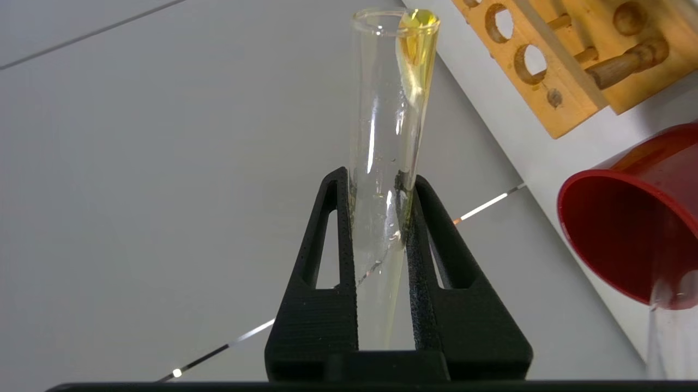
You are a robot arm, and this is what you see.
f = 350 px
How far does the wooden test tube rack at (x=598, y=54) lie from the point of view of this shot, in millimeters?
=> 231 mm from the camera.
